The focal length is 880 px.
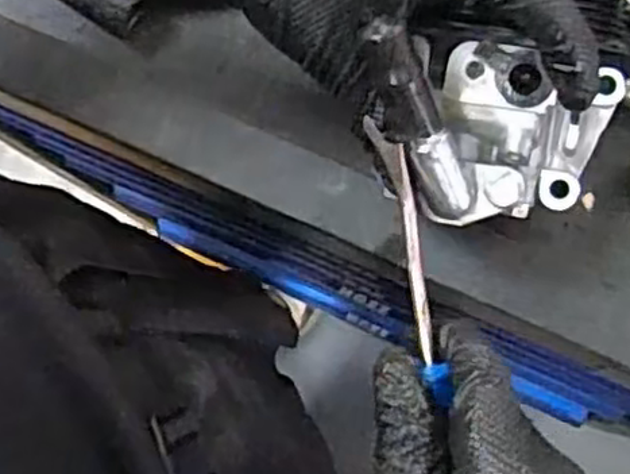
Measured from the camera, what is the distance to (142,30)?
0.467 meters

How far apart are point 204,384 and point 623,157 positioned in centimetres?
23.2

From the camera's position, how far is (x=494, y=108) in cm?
34.0

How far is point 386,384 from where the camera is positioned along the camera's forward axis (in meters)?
0.321

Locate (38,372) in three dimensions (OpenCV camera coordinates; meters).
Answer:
(-0.084, 0.041, 0.286)

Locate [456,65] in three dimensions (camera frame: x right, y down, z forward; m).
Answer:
(0.056, -0.068, 0.341)

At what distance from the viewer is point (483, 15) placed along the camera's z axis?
31.3 centimetres

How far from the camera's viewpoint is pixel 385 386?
0.320 m

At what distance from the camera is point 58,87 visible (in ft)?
1.446

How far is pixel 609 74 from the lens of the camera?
383mm

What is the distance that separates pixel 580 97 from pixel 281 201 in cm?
15.5

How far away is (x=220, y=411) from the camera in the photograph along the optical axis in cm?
41.7

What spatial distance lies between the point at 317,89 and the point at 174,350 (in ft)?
0.502

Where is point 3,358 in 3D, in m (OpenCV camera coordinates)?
(-0.092, 0.035, 0.278)

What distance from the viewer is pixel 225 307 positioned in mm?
446
